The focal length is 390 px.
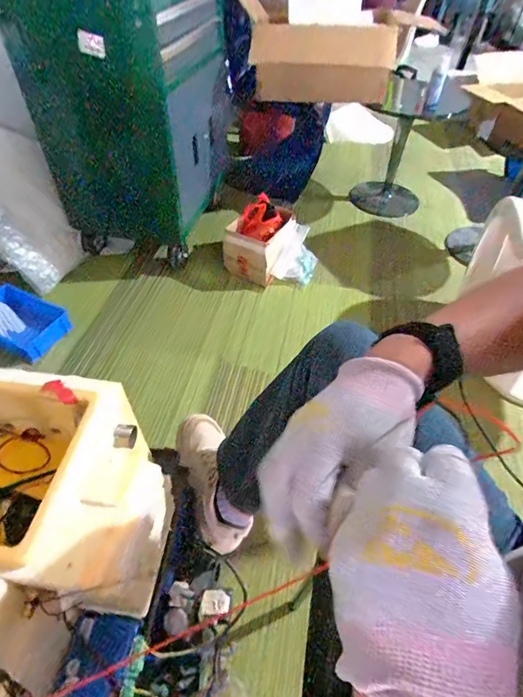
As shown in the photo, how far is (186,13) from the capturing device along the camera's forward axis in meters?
1.23

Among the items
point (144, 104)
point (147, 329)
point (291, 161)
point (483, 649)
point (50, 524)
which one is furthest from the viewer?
point (291, 161)

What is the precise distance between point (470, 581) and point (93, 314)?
1.57 metres

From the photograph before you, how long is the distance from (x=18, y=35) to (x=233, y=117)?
1081mm

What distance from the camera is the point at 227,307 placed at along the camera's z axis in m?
1.54

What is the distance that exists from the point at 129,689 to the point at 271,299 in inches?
47.46

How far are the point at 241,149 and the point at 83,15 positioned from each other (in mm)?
1233

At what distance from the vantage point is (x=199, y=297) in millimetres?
1529

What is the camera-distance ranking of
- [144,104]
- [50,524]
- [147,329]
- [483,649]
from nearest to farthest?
[483,649], [50,524], [144,104], [147,329]

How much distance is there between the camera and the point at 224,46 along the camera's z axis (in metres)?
1.49

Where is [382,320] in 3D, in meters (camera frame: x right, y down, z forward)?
(0.495, -0.115, 1.603)

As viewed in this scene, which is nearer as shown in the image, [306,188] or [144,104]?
[144,104]

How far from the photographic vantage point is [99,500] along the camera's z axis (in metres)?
0.43

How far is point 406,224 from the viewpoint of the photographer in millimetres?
2191

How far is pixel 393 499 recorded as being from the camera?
7.38 inches

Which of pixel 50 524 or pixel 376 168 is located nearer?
pixel 50 524

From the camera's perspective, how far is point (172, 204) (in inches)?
59.20

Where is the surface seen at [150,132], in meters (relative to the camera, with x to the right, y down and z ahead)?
(-0.375, -0.729, 1.318)

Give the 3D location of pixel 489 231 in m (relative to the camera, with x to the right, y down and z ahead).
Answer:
(0.718, -0.368, 1.227)

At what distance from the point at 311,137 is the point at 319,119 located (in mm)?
219

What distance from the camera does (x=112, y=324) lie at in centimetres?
154.8

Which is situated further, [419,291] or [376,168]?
[376,168]

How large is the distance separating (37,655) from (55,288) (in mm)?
1288
